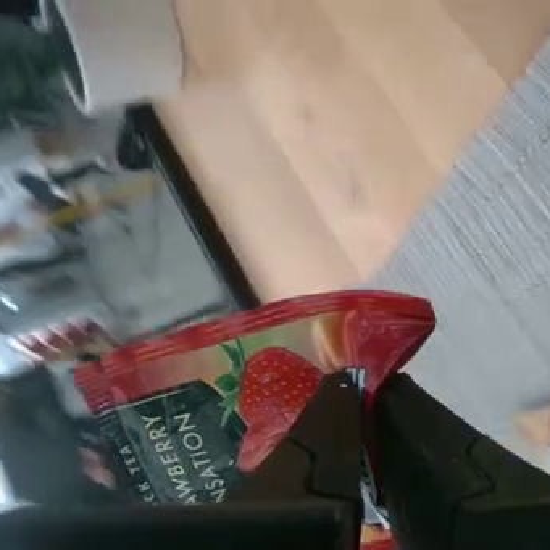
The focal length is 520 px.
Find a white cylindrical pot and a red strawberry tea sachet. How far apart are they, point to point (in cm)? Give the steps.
White cylindrical pot: at (125, 70), depth ≈ 36.4 cm
Red strawberry tea sachet: at (197, 394), depth ≈ 11.3 cm
Offset across the image ≈ 20.8 cm
Depth offset = 36.4 − 11.3 = 25.1 cm
Distance = √(offset across the image² + depth offset²) = √(20.8² + 25.1²) = 32.6 cm
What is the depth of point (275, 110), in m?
0.298
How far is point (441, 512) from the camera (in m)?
0.063
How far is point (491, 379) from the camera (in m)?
0.225
